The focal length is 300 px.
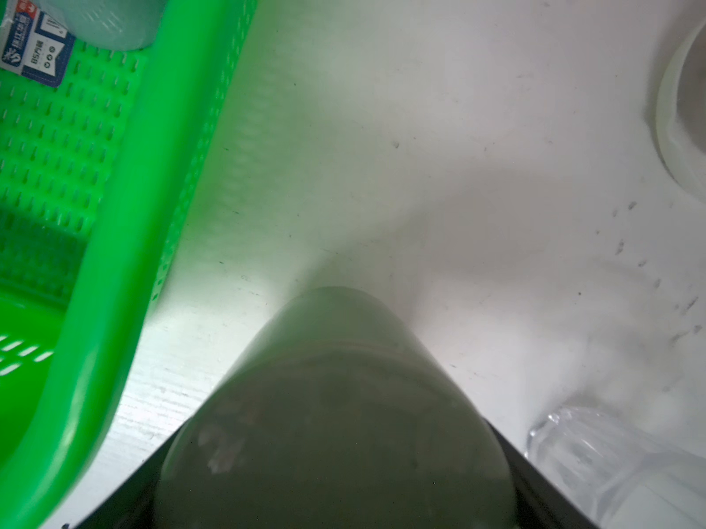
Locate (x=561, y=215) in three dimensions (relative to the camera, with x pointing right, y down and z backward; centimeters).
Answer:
(12.5, -2.8, -18.8)

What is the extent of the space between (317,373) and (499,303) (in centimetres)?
15.7

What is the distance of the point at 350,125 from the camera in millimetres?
166

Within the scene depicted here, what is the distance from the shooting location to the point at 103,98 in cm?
14.5

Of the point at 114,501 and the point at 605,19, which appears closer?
the point at 114,501

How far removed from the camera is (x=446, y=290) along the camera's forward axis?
7.06 inches

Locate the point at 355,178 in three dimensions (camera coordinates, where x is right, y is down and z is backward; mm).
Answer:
(1, -45, -168)

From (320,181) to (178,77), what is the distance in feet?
0.340

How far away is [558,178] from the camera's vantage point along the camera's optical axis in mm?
186

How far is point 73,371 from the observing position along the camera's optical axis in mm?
64

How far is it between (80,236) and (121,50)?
92mm

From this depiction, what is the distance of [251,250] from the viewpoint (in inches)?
6.29

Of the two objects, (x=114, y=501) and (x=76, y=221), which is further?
(x=76, y=221)

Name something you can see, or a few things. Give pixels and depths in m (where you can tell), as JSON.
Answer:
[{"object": "clear glass", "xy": [597, 457]}, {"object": "tea canister", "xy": [335, 403], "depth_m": 0.058}]

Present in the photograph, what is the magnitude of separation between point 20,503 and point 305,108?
17.2 centimetres

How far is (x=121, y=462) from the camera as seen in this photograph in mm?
157

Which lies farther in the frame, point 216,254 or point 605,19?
point 605,19

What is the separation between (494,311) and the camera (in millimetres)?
184
